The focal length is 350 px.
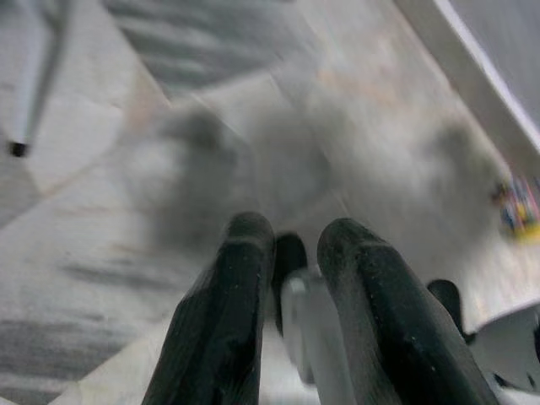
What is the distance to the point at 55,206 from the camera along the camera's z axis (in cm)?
63.0

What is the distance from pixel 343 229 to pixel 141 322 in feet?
2.048

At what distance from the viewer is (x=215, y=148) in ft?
2.122

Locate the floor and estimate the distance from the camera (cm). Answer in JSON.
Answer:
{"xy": [100, 211], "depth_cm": 63.1}

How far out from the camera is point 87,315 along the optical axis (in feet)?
2.026

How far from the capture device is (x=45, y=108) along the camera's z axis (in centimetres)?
64.0

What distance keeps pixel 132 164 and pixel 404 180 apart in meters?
0.514

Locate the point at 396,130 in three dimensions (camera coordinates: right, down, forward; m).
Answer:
(0.237, -0.140, 0.666)

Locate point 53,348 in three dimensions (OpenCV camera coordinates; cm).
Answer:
(-39.4, 26.1, 61.3)

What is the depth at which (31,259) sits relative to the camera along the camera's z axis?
623 mm

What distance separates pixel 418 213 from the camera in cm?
65.5

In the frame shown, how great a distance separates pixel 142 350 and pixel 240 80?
0.530 m

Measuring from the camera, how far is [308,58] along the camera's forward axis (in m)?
0.669

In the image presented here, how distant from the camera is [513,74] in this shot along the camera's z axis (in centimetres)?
56.1

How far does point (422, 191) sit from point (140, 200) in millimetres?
531
